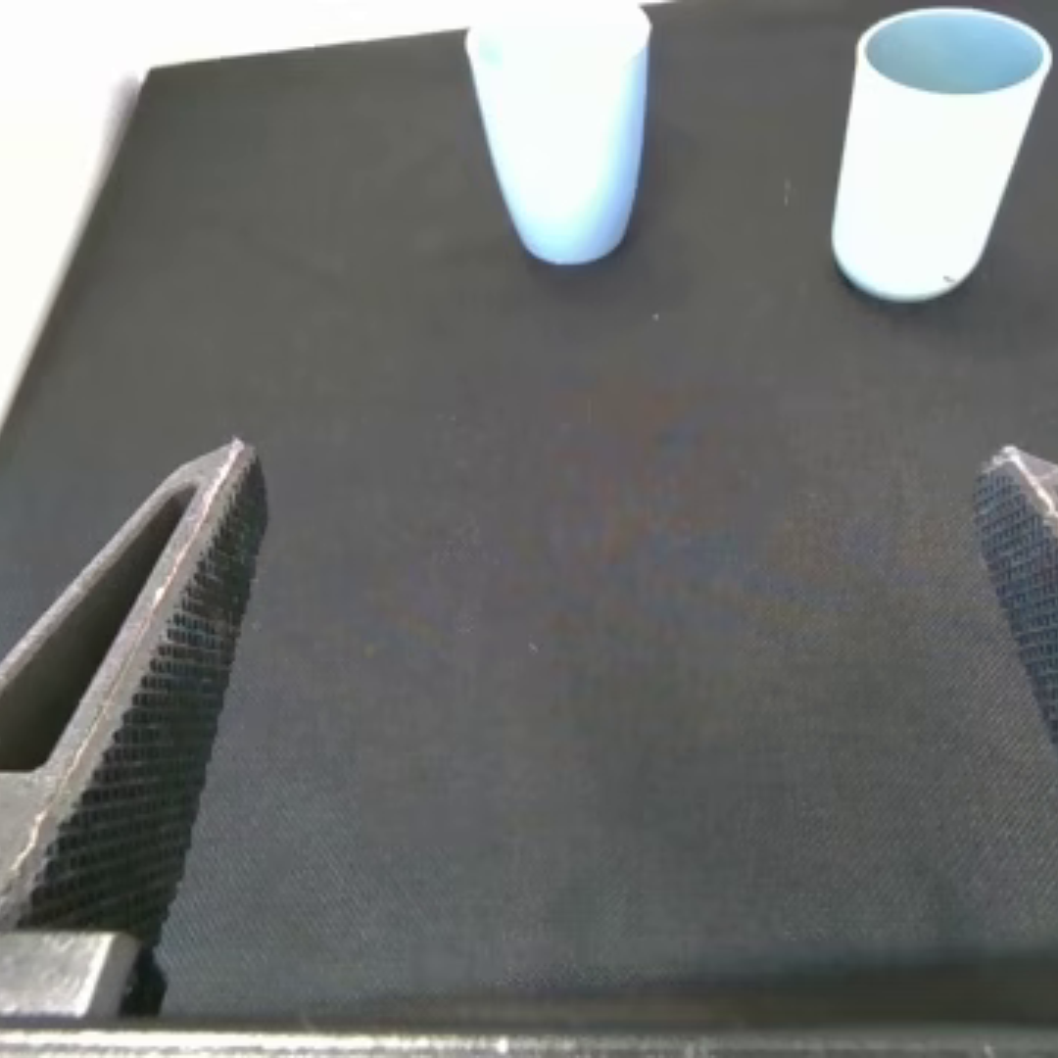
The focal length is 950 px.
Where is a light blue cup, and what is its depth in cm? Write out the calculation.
Location: (565, 171)
Endpoints: (486, 132), (642, 132)
Size in the image = 642 - 486 = 156 px
Actual size ≈ 6.9 cm
Depth = focal length × actual size / size in the image = 950 × 6.9 / 156 = 42.0 cm
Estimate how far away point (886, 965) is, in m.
0.257
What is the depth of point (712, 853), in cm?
28.0
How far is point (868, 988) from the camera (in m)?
0.253
